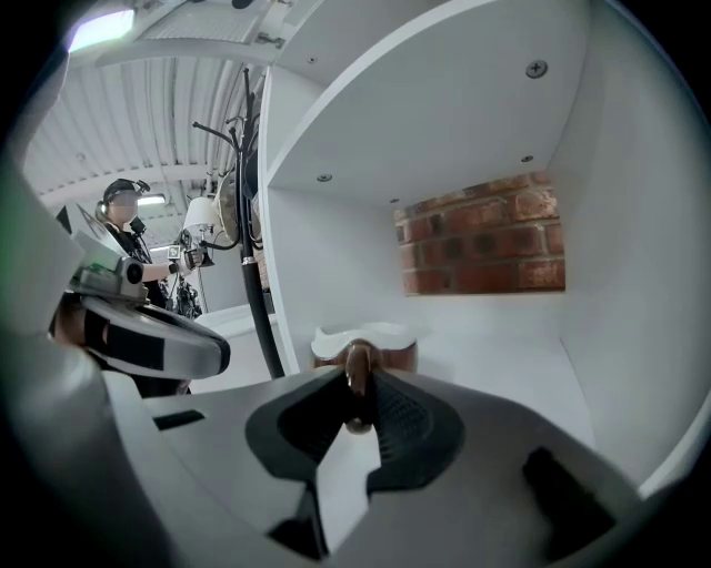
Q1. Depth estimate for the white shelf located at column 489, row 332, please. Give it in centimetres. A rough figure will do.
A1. 22

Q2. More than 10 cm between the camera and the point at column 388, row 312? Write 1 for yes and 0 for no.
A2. 1

